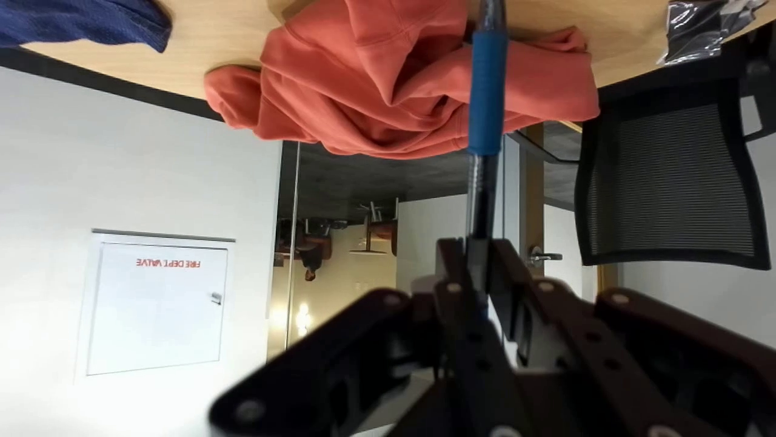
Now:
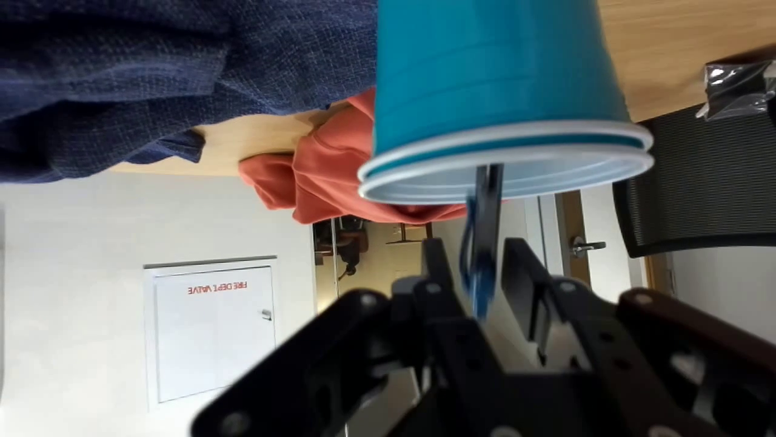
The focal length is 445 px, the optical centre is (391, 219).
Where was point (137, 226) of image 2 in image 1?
[92, 188]
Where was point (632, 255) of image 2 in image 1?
[585, 263]
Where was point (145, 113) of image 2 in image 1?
out of view
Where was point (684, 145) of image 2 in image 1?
[644, 160]
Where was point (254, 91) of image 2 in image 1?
out of view
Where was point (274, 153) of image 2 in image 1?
[243, 66]
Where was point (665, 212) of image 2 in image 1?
[620, 223]
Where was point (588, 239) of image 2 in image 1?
[546, 249]
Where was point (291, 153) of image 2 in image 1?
[261, 70]
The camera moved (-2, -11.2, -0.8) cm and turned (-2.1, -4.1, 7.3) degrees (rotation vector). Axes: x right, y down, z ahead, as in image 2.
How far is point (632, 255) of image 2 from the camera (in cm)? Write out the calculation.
Same point in image 1: (585, 263)
Lens distortion: small
Corrected for the turn = (585, 263) rotated by (2.1, 4.1, -7.3) degrees = (627, 220)
Parallax in y = 220 − 255 = -35 px
Pixels from centre = 220 − 219 = 1 px
Depth = (focal length × move down − pixels from centre × move ahead) ÷ parallax = (445 × (-11.2) − 1 × (-0.8)) ÷ (-35) = (-4984 − (-0.8)) ÷ (-35) = -4983.2 ÷ (-35) = 142.4 cm
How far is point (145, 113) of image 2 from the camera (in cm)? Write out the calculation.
Same point in image 1: out of view, so can't triangulate
Depth by eye ≈ 29.3 cm
